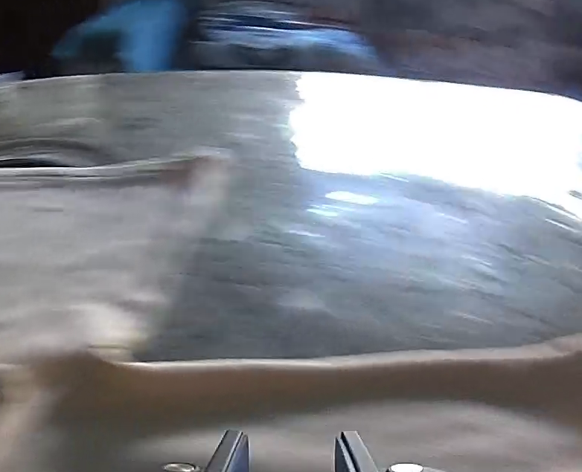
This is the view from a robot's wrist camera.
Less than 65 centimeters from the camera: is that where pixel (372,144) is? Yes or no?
Yes
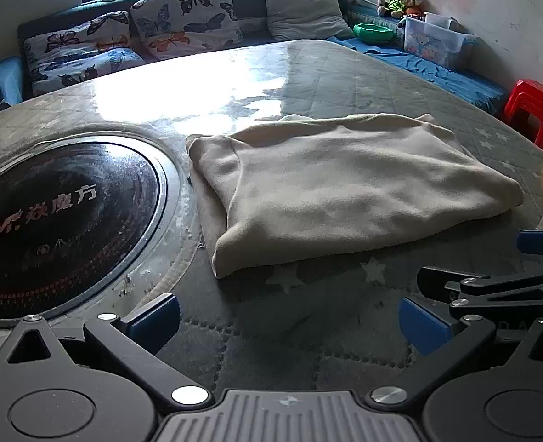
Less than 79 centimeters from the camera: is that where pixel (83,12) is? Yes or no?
No
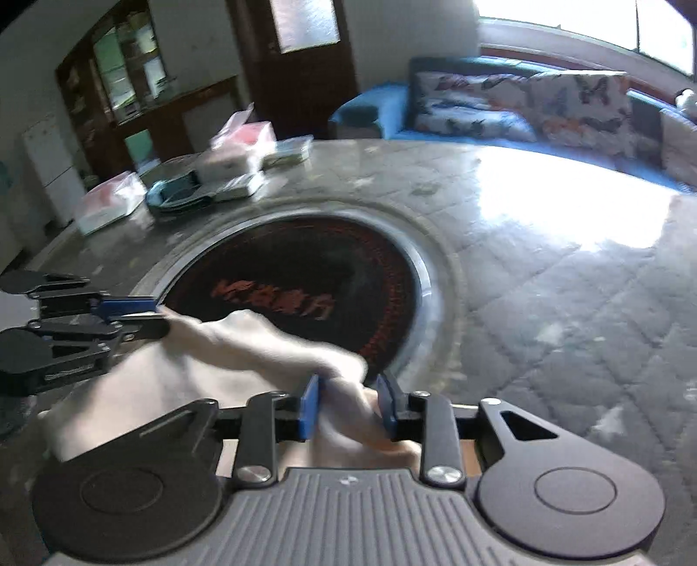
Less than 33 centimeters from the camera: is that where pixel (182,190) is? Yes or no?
No
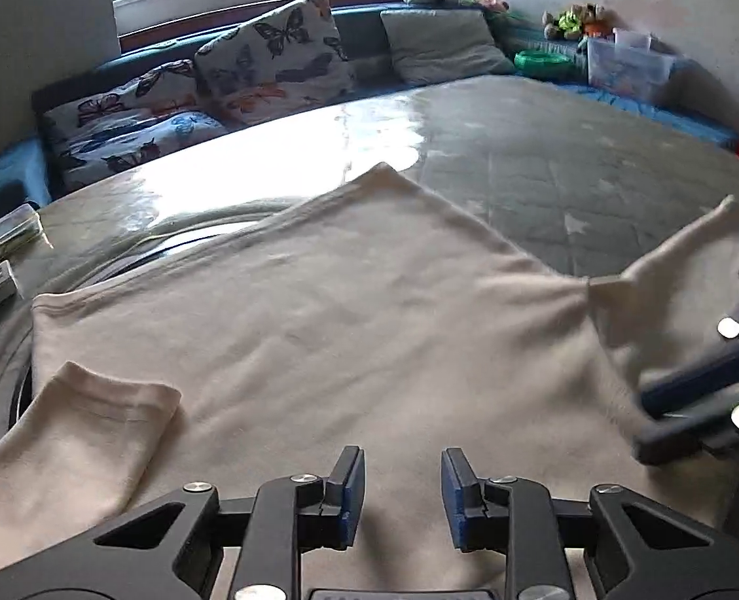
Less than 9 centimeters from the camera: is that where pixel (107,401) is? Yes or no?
No
